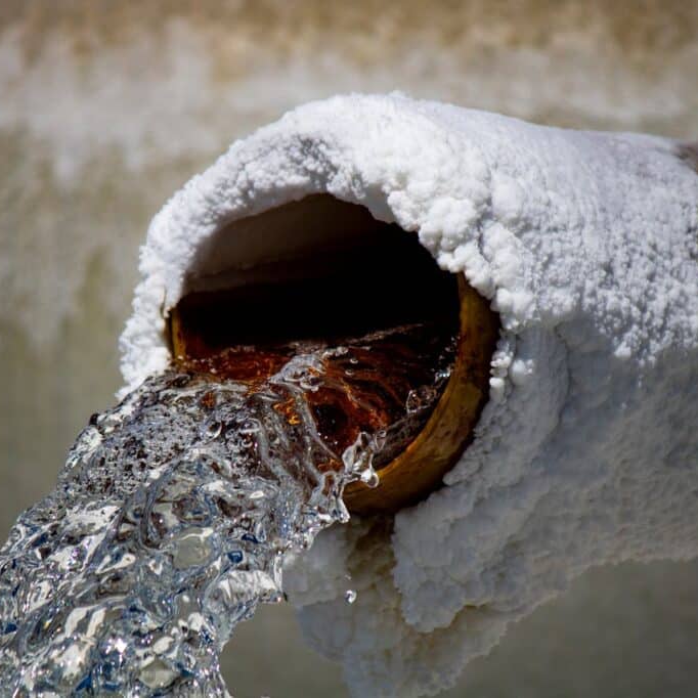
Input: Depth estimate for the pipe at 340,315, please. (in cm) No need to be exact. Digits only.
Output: 91
